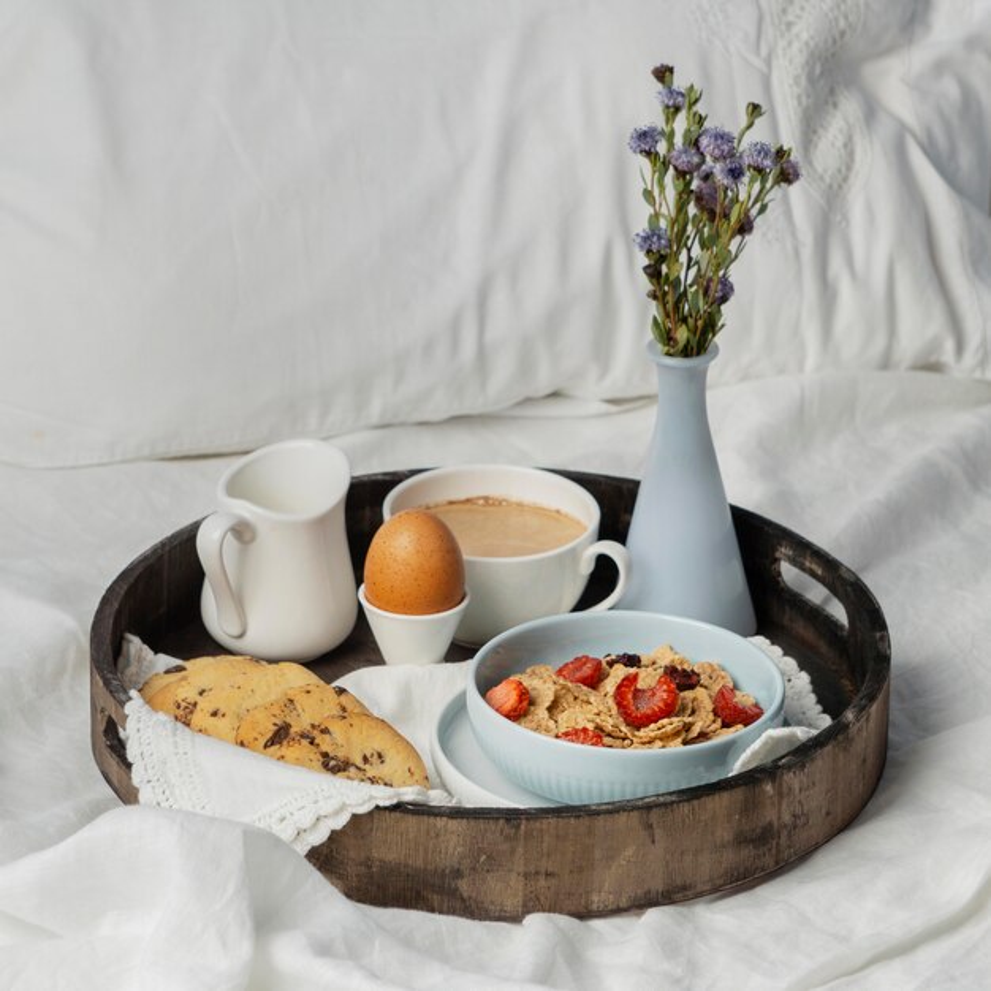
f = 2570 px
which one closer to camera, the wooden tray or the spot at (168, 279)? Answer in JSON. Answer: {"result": "wooden tray"}
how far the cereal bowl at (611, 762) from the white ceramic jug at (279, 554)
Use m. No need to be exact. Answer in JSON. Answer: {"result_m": 0.2}
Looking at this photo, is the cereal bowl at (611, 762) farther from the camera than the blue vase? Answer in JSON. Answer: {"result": false}
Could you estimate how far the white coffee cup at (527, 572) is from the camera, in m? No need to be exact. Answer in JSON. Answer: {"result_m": 1.2}
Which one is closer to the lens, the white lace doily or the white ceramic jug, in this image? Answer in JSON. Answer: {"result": "white lace doily"}
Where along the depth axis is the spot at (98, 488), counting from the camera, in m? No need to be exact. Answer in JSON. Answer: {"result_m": 1.5}
